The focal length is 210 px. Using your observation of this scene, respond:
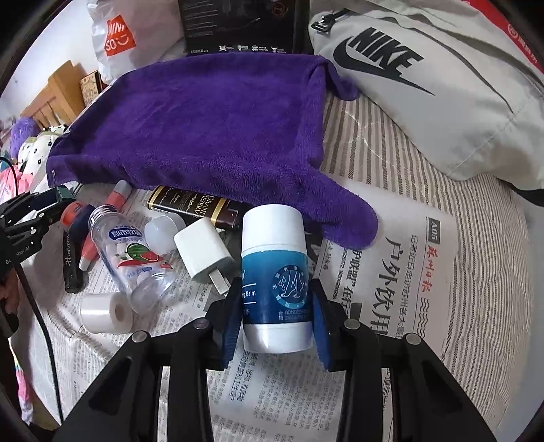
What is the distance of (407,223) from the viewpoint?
0.136 meters

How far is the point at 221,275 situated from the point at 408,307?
125mm

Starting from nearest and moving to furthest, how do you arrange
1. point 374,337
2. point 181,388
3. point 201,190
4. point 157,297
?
point 181,388
point 374,337
point 157,297
point 201,190

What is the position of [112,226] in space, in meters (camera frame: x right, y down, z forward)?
(-0.108, -0.003, 0.106)

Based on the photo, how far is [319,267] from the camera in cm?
13.0

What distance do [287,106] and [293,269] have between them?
6.82 inches

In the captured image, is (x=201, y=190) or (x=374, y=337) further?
(x=201, y=190)

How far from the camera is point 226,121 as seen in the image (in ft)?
0.590

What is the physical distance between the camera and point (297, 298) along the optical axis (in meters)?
0.091

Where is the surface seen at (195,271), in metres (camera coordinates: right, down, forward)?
(-0.043, 0.021, 0.105)

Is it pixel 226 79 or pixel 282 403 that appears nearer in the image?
pixel 282 403

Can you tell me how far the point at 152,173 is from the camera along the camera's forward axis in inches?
5.11

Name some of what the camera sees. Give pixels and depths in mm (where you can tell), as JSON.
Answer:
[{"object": "white cap", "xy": [163, 231], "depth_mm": 114}, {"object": "grey Nike bag", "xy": [442, 85]}, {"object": "white tape roll", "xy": [107, 311], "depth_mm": 88}, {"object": "dark chocolate bar", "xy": [194, 206], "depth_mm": 136}, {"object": "striped sheet", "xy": [476, 245]}, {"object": "clear candy bottle", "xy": [129, 252]}]

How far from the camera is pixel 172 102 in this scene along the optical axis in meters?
0.201

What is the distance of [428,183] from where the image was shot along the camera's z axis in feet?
0.533

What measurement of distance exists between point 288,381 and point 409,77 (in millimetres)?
273

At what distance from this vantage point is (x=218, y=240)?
11.2cm

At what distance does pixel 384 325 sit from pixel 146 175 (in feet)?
0.659
